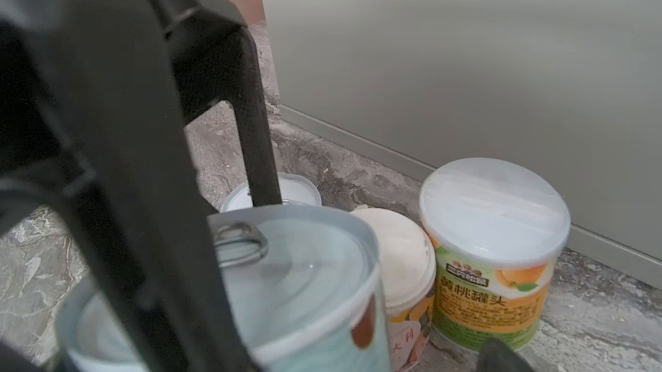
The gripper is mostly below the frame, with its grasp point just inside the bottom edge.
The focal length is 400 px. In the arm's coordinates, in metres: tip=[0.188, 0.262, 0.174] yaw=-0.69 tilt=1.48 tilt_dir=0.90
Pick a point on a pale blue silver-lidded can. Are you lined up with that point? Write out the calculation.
Pale blue silver-lidded can: at (303, 290)
Where the gripper would land if it went straight down: below the picture
Error right in the picture ≈ 0.009 m
Error up in the picture ≈ 0.001 m
Picture right, in the arm's axes = (cos(yaw), sin(yaw)) = (cos(-0.69), sin(-0.69)) = (0.771, -0.637)
Picture up, in the arm's axes = (-sin(yaw), cos(yaw)) = (0.637, 0.771)
Move = error right × picture right + error up × picture up = 0.009 × (0.771, -0.637) + 0.001 × (0.637, 0.771) = (0.008, -0.005) m
Goal = tip + move = (0.188, 0.262) + (0.008, -0.005) = (0.196, 0.257) m
Length of the move = √(0.008² + (-0.005)²) = 0.009 m
Lined up (within 0.02 m)? 0.009 < 0.02, so yes
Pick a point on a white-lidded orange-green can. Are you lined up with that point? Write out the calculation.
White-lidded orange-green can: at (492, 211)
Where the gripper would land if it went straight down: below the picture
Error right in the picture ≈ 0.105 m
Error up in the picture ≈ 0.107 m
Picture right, in the arm's axes = (cos(yaw), sin(yaw)) = (cos(-0.69), sin(-0.69)) = (0.771, -0.637)
Picture up, in the arm's axes = (-sin(yaw), cos(yaw)) = (0.637, 0.771)
Move = error right × picture right + error up × picture up = 0.105 × (0.771, -0.637) + 0.107 × (0.637, 0.771) = (0.149, 0.016) m
Goal = tip + move = (0.188, 0.262) + (0.149, 0.016) = (0.337, 0.278) m
Length of the move = √(0.149² + 0.016²) = 0.150 m
Lined up (within 0.02 m)? 0.150 ≥ 0.02, so no
